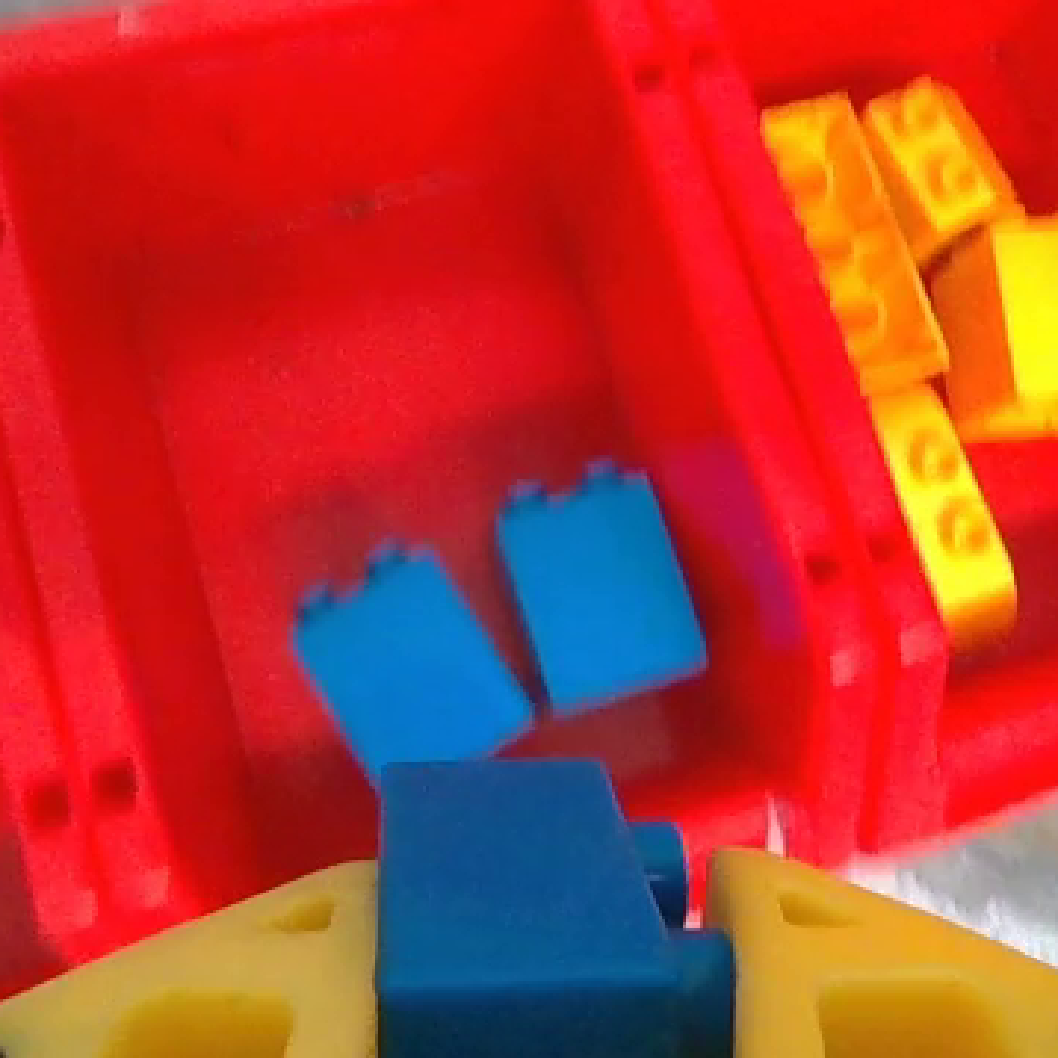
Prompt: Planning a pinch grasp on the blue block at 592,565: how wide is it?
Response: Approximately 3.2 cm

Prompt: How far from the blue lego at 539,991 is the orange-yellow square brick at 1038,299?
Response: Approximately 21.8 cm

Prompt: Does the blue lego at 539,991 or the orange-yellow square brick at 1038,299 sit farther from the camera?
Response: The orange-yellow square brick

